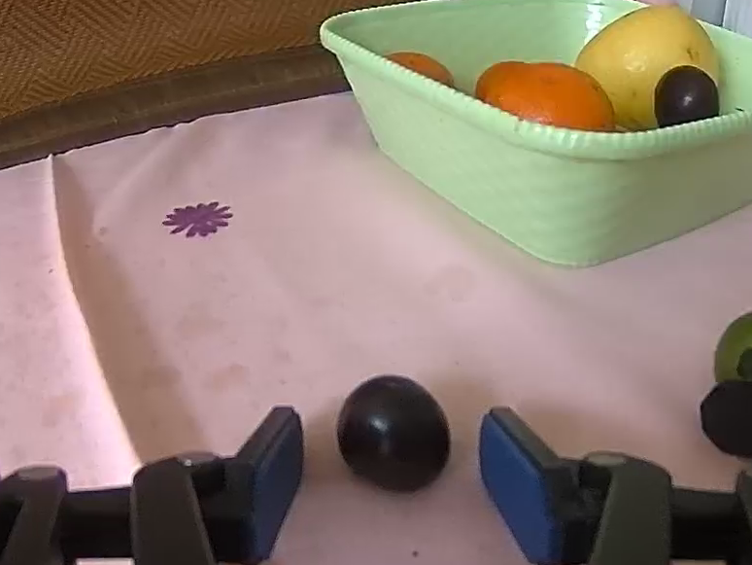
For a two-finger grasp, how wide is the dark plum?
24mm, roughly.

